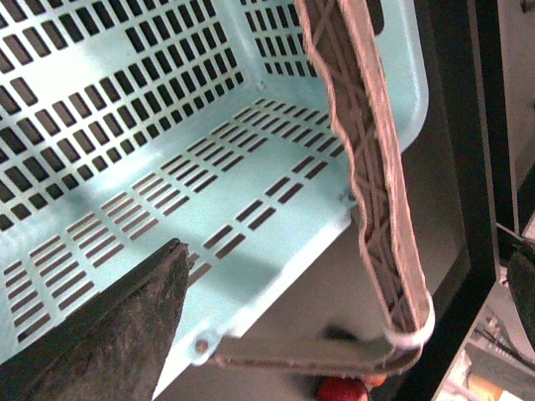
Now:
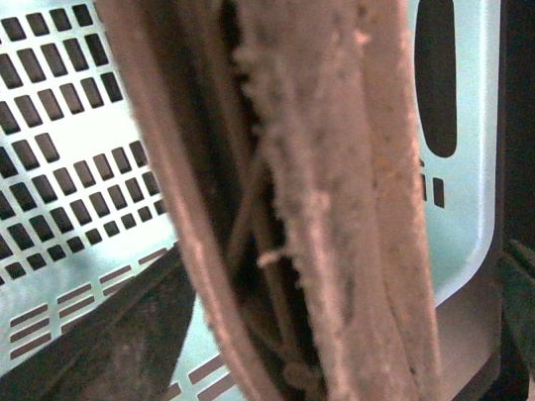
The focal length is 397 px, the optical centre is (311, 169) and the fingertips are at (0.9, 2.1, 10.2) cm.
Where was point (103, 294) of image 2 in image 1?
[108, 216]
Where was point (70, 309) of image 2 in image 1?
[82, 233]
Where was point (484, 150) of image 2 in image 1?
[406, 19]
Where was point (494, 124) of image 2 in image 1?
out of view
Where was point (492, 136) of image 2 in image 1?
[411, 3]
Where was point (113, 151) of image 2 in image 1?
[86, 90]
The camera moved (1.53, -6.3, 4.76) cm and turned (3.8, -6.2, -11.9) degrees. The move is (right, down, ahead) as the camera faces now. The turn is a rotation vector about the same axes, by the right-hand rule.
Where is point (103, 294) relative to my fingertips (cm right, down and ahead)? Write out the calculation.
In image 1: (108, 216)
Lens distortion: small
With the camera's turn undone = (108, 216) rotated by (-3.8, 6.2, 11.9) degrees = (151, 203)
Disparity in y = 203 − 294 = -91 px
Pixels from centre = 203 − 169 = 34 px
Depth = (focal length × move down − pixels from centre × move ahead) ÷ disparity = (397 × (-6.3) − 34 × 4.76) ÷ (-91) = (-2501.1 − 161.84) ÷ (-91) = -2662.94 ÷ (-91) = 29.3 cm
Right of the camera ≈ -15.6 cm
Down from the camera ≈ 9.4 cm
From the fingertips = (right, down, depth) − fingertips = (-15.6, 9.4, 29.3) − (0.9, 2.1, 10.2) = (-16.5, 7.3, 19.1) cm
Between the fingers? no
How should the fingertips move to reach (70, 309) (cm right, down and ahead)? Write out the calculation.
In image 1: (82, 233)
Lens distortion: small
With the camera's turn undone = (82, 233) rotated by (-3.8, 6.2, 11.9) degrees = (124, 214)
Disparity in y = 214 − 309 = -95 px
Pixels from centre = 214 − 169 = 45 px
Depth = (focal length × move down − pixels from centre × move ahead) ÷ disparity = (397 × (-6.3) − 45 × 4.76) ÷ (-95) = (-2501.1 − 214.2) ÷ (-95) = -2715.3 ÷ (-95) = 28.6 cm
Right of the camera ≈ -17.6 cm
Down from the camera ≈ 10.2 cm
From the fingertips = (right, down, depth) − fingertips = (-17.6, 10.2, 28.6) − (0.9, 2.1, 10.2) = (-18.5, 8.1, 18.4) cm
Between the fingers? no
